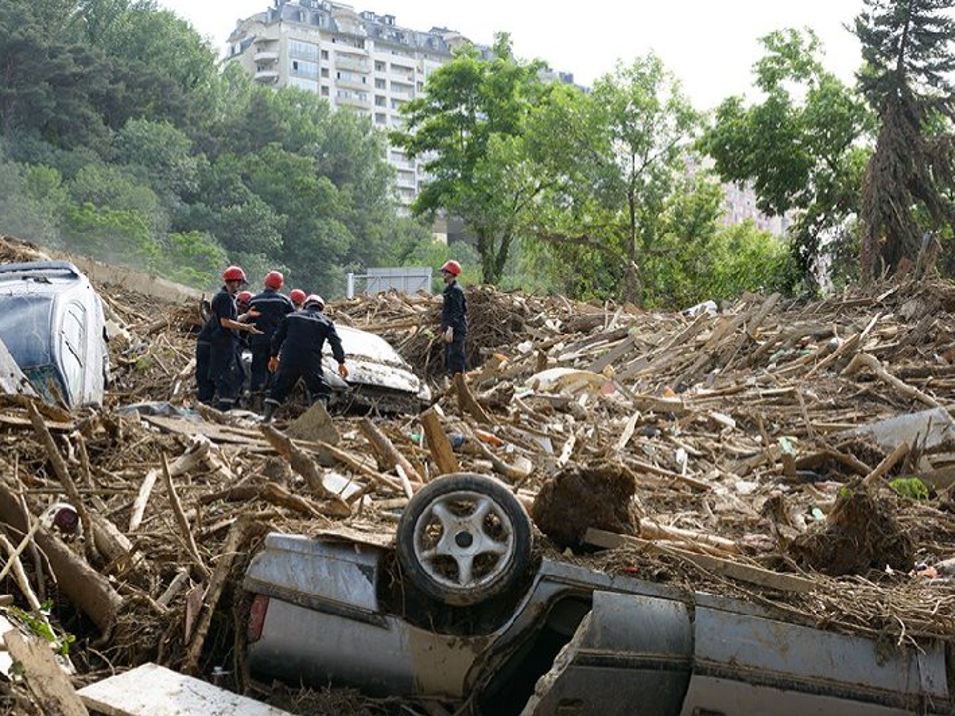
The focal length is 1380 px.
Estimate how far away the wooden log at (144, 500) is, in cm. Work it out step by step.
Edges: (154, 468), (129, 532)
Actual size ~ 44.5 cm
Size in the image = sqrt((154 - 129)**2 + (532 - 468)**2) = 69 px
Distance = focal length * actual size / size in the image = 1380 * 44.5 / 69 = 890.0 cm
